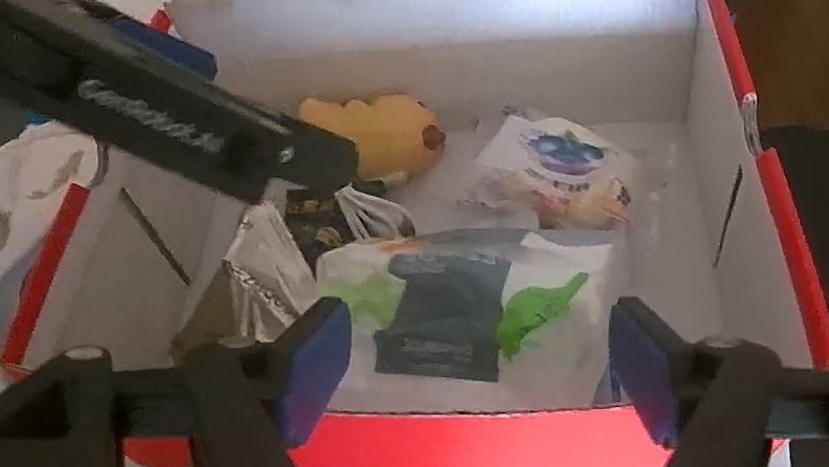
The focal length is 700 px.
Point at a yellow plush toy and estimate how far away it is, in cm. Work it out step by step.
Pixel: (396, 137)
Edge pixels: (371, 102), (375, 179)
Span in pixels = sqrt((375 - 371)^2 + (179 - 102)^2) = 77 px
Real span: about 3.9 cm
Distance from the camera = focal length * real span / span in pixels = 700 * 3.9 / 77 = 35.5 cm
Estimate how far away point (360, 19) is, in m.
0.34
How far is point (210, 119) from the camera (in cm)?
15.0
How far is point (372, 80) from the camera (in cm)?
36.7
